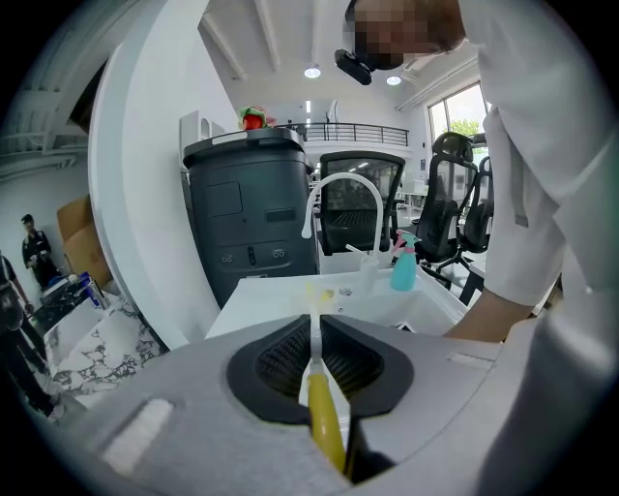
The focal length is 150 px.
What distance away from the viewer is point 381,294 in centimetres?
43.2

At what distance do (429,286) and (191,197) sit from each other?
95.1cm

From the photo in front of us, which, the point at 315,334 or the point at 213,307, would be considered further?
the point at 213,307

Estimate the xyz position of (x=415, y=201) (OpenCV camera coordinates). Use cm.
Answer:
(246.3, -99.3, 298.7)

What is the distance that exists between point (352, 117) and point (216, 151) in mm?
6162

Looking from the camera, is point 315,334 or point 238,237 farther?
point 238,237

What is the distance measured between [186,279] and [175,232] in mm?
171

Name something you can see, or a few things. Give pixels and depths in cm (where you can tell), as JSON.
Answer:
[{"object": "brush", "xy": [324, 416]}, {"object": "dark grey bin", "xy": [252, 213], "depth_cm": 53.6}]

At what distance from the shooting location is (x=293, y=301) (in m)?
0.44

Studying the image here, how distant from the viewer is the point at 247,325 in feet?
1.21

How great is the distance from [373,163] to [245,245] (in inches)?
28.99

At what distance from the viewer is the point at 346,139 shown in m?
4.72

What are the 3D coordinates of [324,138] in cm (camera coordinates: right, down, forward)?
(46.6, -389.4, 474.7)

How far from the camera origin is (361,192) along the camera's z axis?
79.4 centimetres

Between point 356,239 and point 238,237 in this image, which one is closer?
point 238,237

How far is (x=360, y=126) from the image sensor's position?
4.50 m

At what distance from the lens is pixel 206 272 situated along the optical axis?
1.920 feet

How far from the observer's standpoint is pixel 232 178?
0.48 meters
